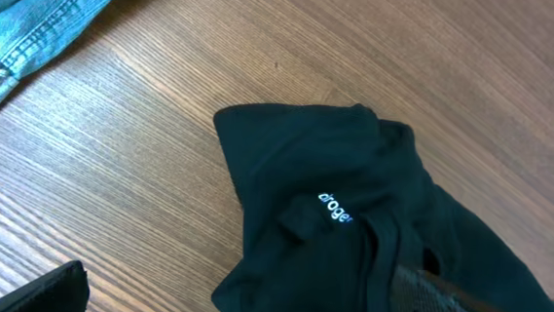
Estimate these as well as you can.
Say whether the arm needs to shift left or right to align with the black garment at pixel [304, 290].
right
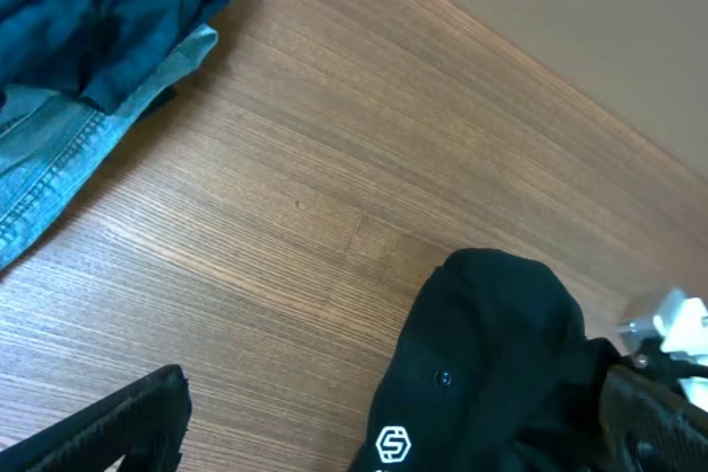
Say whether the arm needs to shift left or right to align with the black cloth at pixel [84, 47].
left
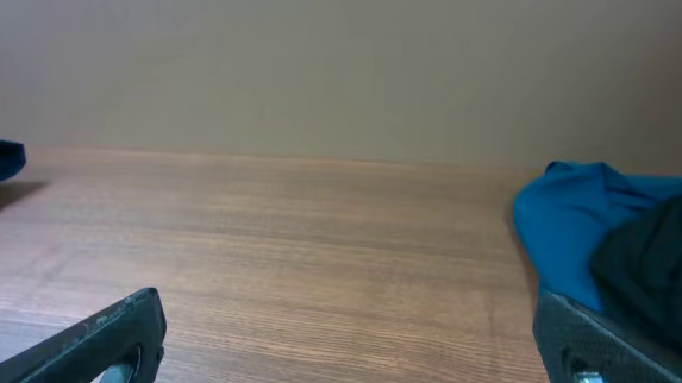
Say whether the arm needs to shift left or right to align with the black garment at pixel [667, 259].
right
